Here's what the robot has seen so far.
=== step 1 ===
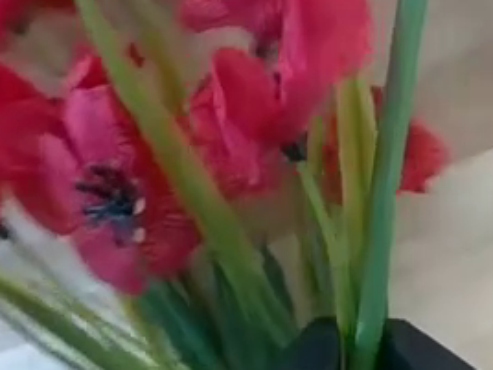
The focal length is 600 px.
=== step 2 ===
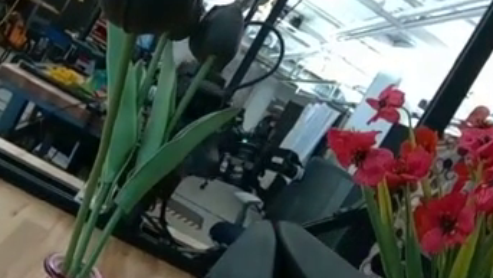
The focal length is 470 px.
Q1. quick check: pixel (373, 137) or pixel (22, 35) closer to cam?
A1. pixel (373, 137)

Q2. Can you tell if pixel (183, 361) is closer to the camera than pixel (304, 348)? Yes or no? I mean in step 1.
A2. No

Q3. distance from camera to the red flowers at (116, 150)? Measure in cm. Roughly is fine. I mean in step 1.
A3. 12

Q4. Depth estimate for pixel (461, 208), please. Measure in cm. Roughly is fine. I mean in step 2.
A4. 27

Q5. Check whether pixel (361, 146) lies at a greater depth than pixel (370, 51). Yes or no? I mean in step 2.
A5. No

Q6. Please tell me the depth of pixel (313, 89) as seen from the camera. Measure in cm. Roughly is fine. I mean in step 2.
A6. 498

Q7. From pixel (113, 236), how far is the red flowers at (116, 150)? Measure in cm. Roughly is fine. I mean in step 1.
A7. 2

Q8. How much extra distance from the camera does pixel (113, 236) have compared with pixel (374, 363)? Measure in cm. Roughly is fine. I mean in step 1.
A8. 2

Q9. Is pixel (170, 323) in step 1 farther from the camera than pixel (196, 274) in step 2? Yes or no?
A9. No

